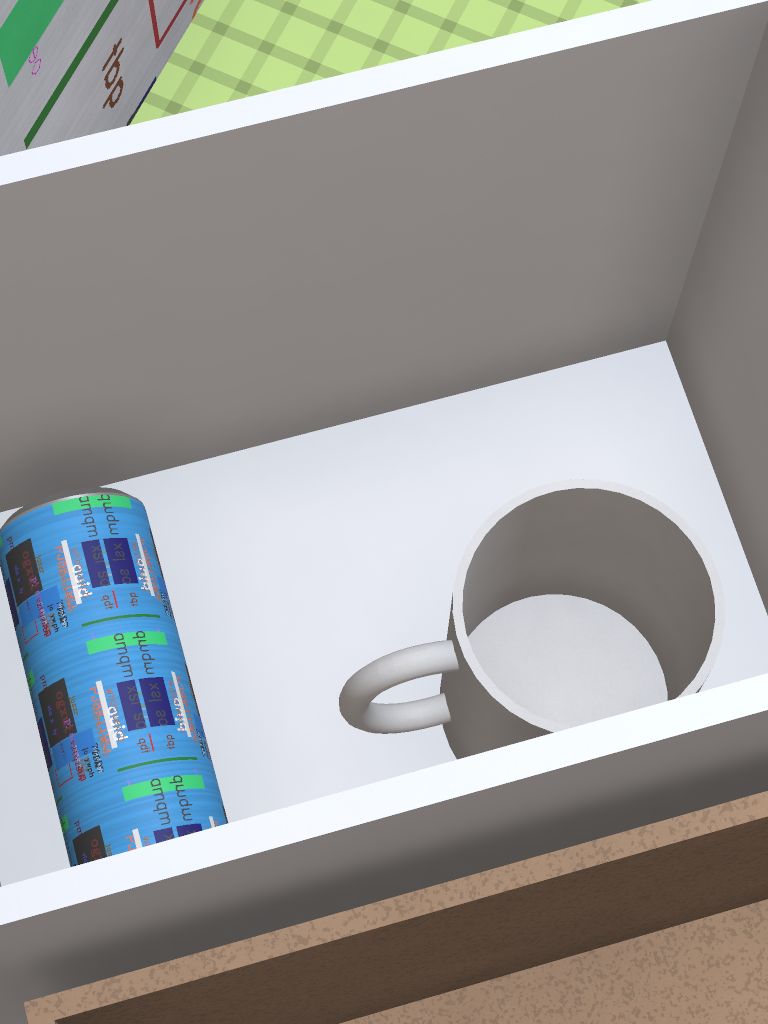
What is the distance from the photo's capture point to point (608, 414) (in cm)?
76.4

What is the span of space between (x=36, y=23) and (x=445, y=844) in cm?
31.5

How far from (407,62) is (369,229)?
0.076 meters

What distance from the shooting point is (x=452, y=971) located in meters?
0.645

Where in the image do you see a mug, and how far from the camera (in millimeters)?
(558, 622), 731 millimeters

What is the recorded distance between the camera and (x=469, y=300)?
2.280 feet

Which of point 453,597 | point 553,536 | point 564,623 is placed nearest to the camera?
point 453,597

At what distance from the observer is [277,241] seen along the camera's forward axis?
0.620m

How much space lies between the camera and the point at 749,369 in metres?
0.683

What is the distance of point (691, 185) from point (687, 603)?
134 millimetres

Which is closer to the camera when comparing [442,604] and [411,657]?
[411,657]

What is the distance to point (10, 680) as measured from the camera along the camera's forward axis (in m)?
0.725

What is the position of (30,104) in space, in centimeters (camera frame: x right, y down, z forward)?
(-12.1, -14.0, 70.8)

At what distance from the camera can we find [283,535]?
74.5 cm

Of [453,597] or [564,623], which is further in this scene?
[564,623]

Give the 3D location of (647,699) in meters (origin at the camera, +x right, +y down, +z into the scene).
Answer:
(0.092, 0.065, 0.721)

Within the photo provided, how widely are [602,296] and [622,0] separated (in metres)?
0.172

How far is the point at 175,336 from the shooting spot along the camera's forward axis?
2.160 ft
